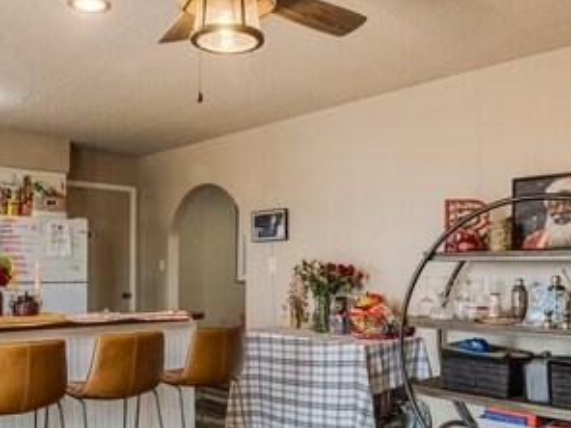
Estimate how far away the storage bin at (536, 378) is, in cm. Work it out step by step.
Edges: (536, 355), (537, 403)
True size: about 23.6 cm
Apparent size = sqrt((537 - 536)^2 + (403 - 355)^2) = 48 px
Focal length: about 640 px
Distance from the camera = focal length * true size / apparent size = 640 * 23.6 / 48 = 314.7 cm
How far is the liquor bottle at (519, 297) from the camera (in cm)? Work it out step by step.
Edges: (519, 278), (518, 321)
True size: about 22.8 cm
Apparent size = sqrt((519 - 518)^2 + (321 - 278)^2) = 43 px
Distance from the camera = focal length * true size / apparent size = 640 * 22.8 / 43 = 339.3 cm
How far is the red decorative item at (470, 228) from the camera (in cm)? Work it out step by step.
Edges: (466, 198), (466, 252)
True size: about 30.0 cm
Apparent size = 252 - 198 = 54 px
Distance from the camera = focal length * true size / apparent size = 640 * 30.0 / 54 = 355.6 cm
